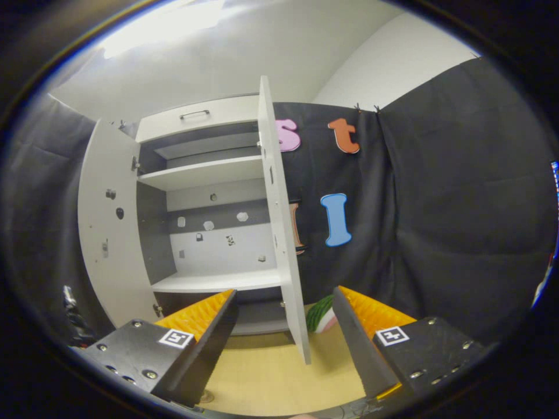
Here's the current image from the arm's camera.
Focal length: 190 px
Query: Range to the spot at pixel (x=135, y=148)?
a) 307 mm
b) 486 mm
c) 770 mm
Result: b
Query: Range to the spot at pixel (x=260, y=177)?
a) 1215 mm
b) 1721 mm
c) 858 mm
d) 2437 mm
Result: c
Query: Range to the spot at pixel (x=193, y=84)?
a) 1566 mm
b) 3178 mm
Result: a
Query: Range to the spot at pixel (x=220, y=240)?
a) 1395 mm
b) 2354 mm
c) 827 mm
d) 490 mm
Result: c
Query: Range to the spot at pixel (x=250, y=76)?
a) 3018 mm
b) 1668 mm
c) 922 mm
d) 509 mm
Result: b
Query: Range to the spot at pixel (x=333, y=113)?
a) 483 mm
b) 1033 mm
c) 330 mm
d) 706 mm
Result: b
